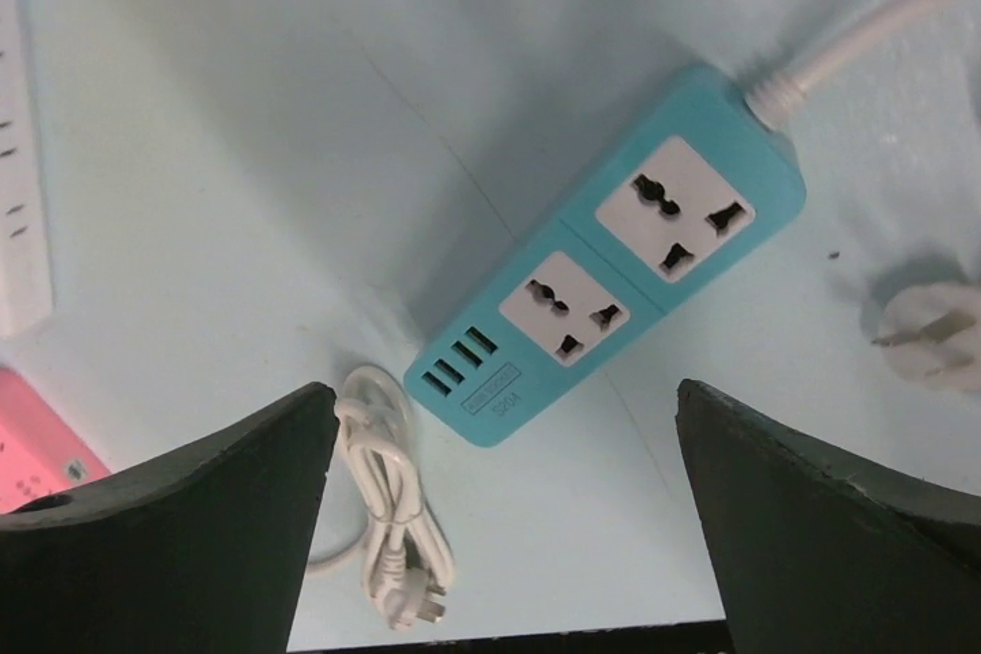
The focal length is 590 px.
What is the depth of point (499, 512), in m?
0.32
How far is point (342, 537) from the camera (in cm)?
36.9
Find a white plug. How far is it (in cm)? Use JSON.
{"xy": [950, 326], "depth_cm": 17.3}
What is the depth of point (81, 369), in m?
0.35
